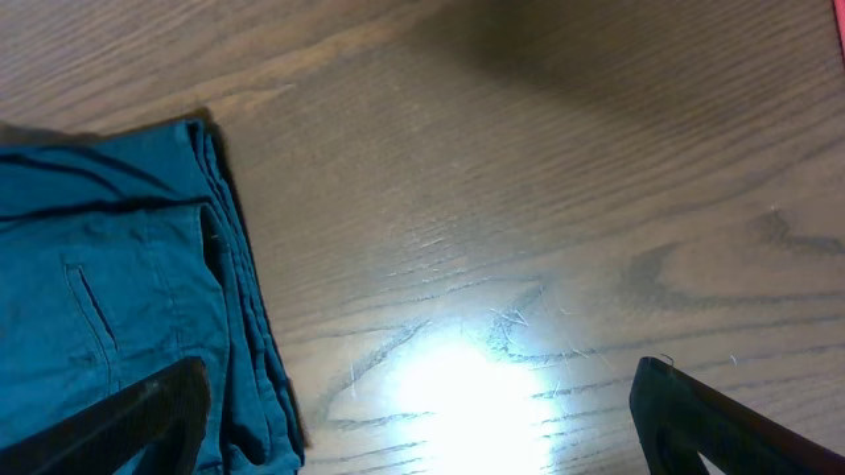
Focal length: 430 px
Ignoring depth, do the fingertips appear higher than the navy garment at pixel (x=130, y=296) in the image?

No.

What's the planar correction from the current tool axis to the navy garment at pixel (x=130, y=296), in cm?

Left 22.5 cm, down 10.8 cm.

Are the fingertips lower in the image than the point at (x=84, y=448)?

No.

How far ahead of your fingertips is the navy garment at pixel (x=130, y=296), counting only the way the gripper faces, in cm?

20.7 cm.

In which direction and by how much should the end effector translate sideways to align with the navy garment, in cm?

Left 22.5 cm.

